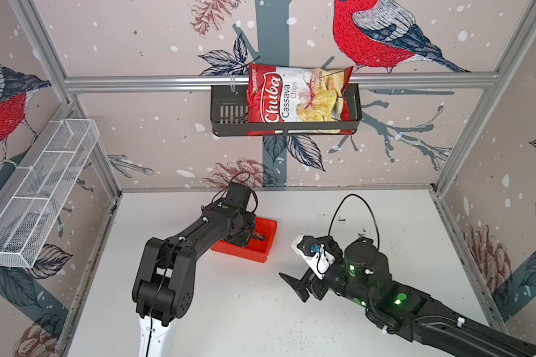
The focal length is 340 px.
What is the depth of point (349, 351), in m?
0.864
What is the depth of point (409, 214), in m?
1.162
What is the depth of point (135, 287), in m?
0.600
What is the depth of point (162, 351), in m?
0.614
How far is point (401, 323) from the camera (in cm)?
56.0
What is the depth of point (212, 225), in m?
0.714
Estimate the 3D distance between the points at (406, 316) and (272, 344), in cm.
42.0
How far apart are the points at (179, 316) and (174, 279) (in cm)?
6.8
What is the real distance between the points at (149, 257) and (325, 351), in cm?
52.8
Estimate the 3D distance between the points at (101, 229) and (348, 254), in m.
0.930
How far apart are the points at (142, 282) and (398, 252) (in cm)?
79.1
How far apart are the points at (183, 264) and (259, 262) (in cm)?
47.3
